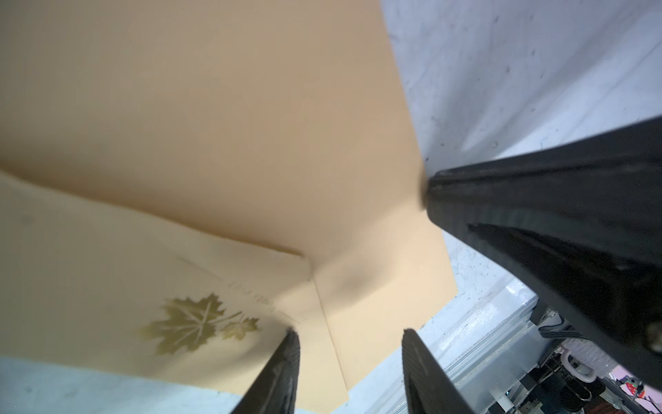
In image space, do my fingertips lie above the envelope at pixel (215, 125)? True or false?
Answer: False
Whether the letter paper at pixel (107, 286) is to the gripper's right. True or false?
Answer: False
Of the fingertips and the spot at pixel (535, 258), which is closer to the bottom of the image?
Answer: The fingertips
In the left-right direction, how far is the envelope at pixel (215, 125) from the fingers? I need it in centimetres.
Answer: 2.6 centimetres to the left
